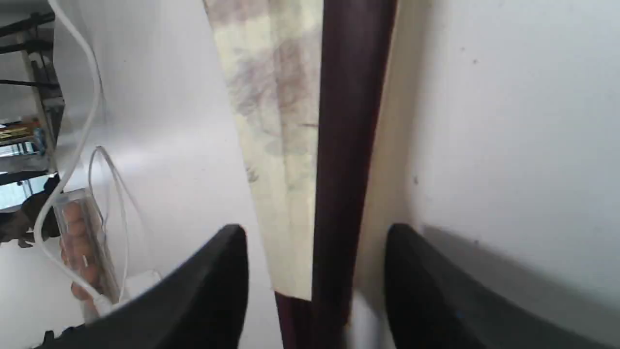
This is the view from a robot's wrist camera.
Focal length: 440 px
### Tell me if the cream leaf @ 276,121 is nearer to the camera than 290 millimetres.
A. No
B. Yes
B.

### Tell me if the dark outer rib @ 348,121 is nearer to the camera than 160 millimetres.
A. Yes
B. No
A.

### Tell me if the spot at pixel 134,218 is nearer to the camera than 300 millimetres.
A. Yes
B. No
B.

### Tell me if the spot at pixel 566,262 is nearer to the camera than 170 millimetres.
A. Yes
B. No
A.

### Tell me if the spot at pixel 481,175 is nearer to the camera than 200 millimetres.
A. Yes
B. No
A.

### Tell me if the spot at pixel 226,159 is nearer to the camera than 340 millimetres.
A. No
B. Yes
B.

